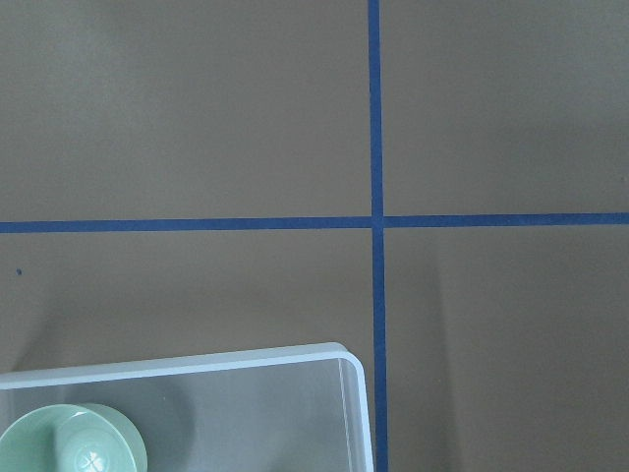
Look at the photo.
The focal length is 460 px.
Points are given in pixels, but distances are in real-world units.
As the crow flies, the point at (x=96, y=331) to the point at (x=2, y=201) is fifteen centimetres.
From the viewpoint of this photo, the point at (x=4, y=413) is forty centimetres away.
The distance of the point at (x=242, y=380) from the point at (x=556, y=286) is about twenty-seven centimetres.
The point at (x=96, y=331) lies at roughly forty centimetres from the camera.
